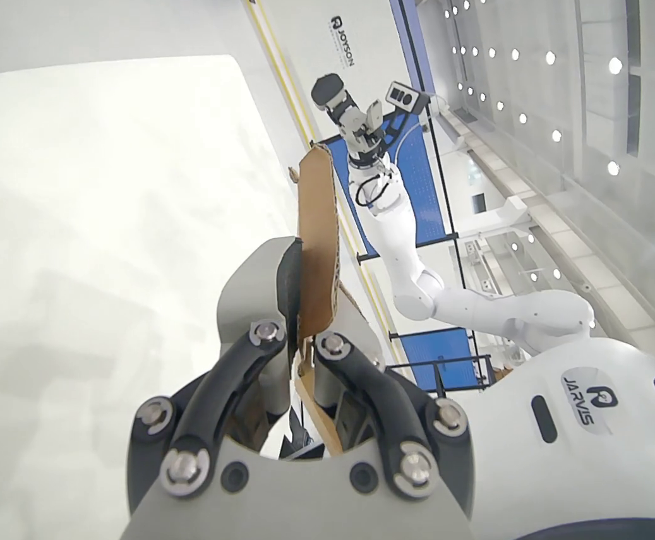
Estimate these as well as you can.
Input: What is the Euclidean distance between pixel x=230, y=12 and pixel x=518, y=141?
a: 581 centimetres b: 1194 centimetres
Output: a: 581 centimetres
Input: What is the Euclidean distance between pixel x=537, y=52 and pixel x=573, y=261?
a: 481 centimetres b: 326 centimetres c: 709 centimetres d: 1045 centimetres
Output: b: 326 centimetres
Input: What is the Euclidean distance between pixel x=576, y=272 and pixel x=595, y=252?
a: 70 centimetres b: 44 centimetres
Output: b: 44 centimetres
